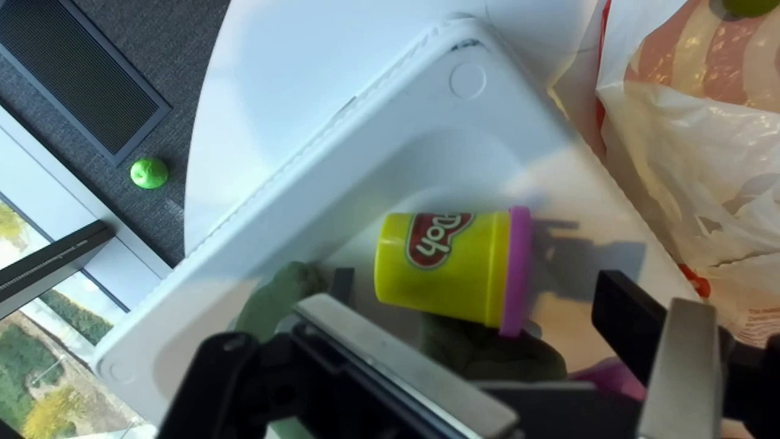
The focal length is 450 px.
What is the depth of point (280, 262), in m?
0.21
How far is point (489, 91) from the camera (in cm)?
16.8
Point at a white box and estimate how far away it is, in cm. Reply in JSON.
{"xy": [426, 109], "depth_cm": 17.4}
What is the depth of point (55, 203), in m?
1.27
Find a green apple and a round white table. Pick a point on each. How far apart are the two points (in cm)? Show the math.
Green apple: at (149, 173), depth ≈ 115.6 cm
Round white table: at (262, 103), depth ≈ 34.9 cm
Offset in the image plane ≈ 52.7 cm
Depth offset = 115.6 - 34.9 = 80.7 cm
Distance = √(offset in the image plane² + depth offset²) = √(52.7² + 80.7²) = 96.4 cm
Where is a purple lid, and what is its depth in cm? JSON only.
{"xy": [518, 271], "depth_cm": 15.5}
